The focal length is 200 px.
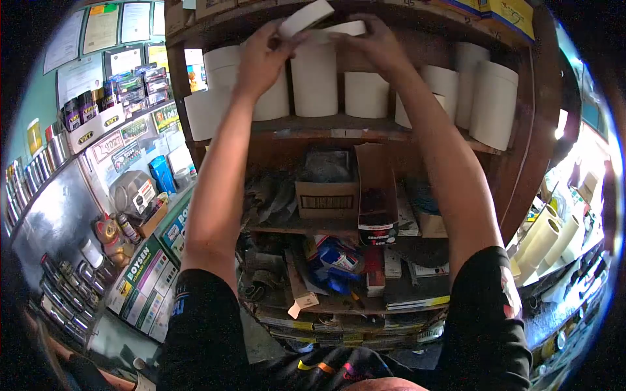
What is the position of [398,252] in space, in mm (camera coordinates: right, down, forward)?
(271, 150, 570)

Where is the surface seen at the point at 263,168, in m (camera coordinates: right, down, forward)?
(-0.133, -0.100, 0.540)

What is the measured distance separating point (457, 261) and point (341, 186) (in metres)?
0.31

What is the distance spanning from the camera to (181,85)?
288 millimetres

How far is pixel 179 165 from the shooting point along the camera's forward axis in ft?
3.53

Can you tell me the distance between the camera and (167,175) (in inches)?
38.09

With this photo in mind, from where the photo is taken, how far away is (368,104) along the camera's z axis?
1.173ft

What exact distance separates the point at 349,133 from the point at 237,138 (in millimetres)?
183

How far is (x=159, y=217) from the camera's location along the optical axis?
85.1 centimetres

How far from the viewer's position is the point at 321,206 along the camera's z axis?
48.4cm

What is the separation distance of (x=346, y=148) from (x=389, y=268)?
37.2 centimetres

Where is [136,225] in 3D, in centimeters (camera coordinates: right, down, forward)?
(-84.8, 9.8, 68.9)

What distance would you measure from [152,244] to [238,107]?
1.07 m

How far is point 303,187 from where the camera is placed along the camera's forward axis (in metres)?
0.46

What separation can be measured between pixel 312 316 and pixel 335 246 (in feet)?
0.97

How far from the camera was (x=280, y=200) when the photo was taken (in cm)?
47.2

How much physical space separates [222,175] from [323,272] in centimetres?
40.1

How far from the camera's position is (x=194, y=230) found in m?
0.25
